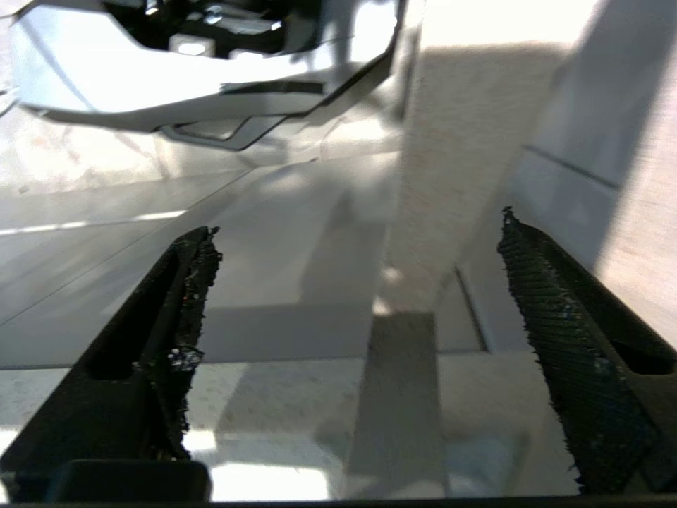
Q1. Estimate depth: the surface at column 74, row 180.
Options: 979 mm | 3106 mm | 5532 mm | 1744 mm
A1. 979 mm

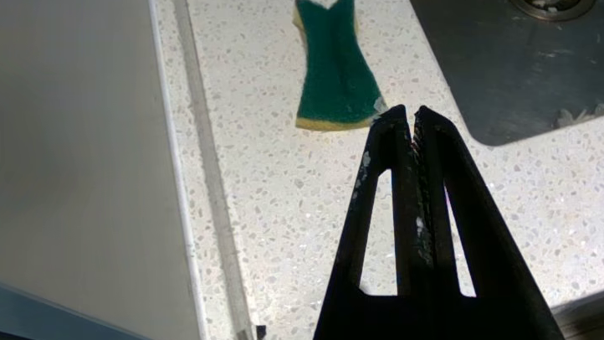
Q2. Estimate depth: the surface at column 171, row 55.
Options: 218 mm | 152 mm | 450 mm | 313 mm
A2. 313 mm

